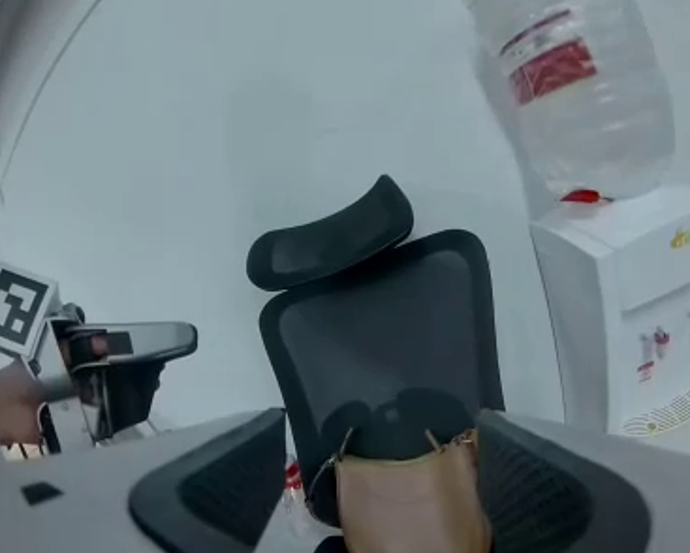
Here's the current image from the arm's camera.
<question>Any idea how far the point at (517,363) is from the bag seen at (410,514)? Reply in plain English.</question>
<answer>They're about 477 mm apart.</answer>
